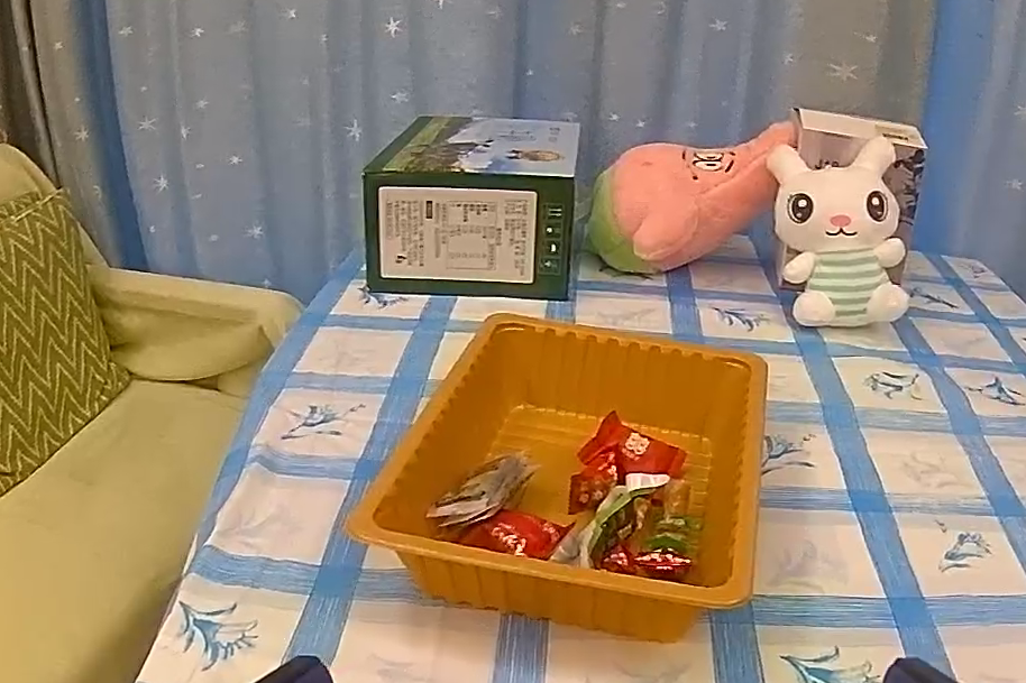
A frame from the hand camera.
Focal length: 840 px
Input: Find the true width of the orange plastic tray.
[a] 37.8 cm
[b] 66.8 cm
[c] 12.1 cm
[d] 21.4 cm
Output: [d] 21.4 cm
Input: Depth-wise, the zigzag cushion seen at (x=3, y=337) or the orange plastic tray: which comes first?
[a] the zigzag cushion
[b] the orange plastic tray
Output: [b] the orange plastic tray
